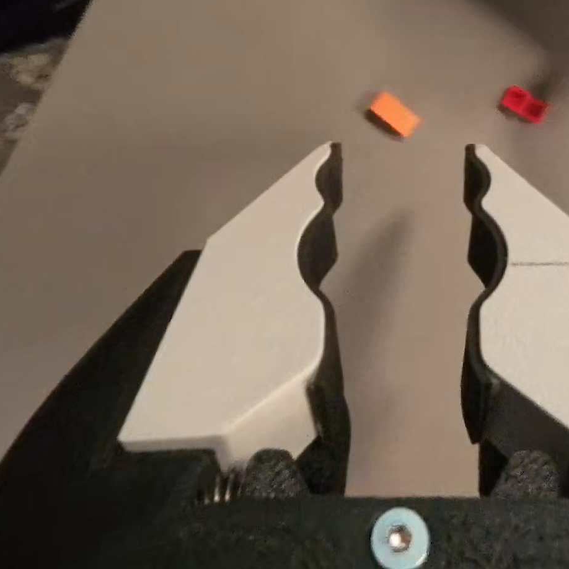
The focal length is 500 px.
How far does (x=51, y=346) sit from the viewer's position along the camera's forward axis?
0.681ft

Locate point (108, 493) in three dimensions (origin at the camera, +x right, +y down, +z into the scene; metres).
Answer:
(-0.018, 0.023, 0.070)

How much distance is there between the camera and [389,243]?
18.4cm

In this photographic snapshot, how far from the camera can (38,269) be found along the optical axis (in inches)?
7.91

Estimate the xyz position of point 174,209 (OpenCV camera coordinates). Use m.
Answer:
(-0.036, -0.029, 0.190)

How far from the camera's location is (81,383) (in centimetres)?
8.3

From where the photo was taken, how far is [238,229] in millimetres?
105

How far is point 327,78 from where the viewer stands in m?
0.171

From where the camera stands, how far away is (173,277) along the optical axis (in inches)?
3.82

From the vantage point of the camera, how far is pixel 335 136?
177mm

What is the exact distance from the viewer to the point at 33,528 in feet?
0.226

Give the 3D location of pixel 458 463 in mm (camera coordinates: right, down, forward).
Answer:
(71, 69, 204)
